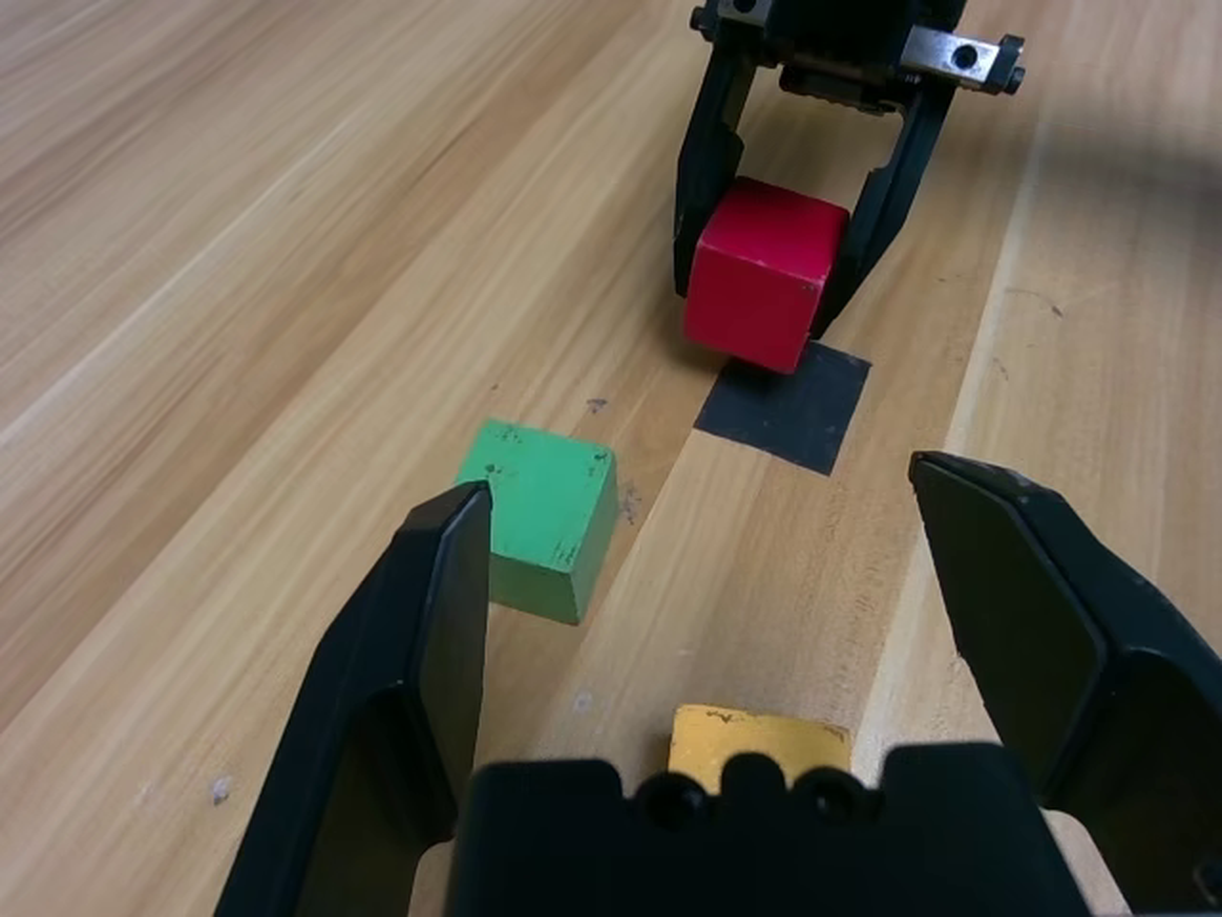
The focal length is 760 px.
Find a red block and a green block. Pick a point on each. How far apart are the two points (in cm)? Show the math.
Red block: at (766, 249), depth ≈ 22.9 cm
Green block: at (554, 482), depth ≈ 20.9 cm
Gap in the image plane ≈ 9.4 cm
Depth gap = 22.9 - 20.9 = 2.0 cm
Distance = √(gap in the image plane² + depth gap²) = √(9.4² + 2.0²) = 9.6 cm
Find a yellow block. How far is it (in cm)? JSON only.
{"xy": [711, 734], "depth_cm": 17.1}
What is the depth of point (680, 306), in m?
0.296
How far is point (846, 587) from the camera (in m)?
0.230
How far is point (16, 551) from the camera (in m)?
0.239
